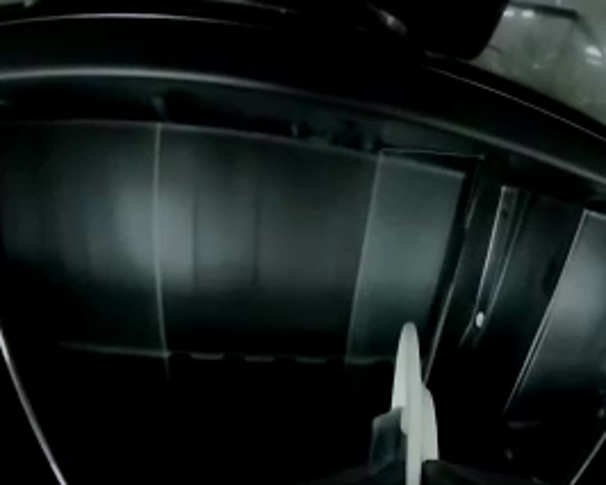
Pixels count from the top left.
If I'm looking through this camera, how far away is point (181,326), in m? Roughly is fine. The photo places point (181,326) at a depth of 0.43 m.
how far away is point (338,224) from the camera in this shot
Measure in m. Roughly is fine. The distance from the camera to point (338,224) is 0.39 m.
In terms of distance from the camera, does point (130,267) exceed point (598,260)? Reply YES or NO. YES
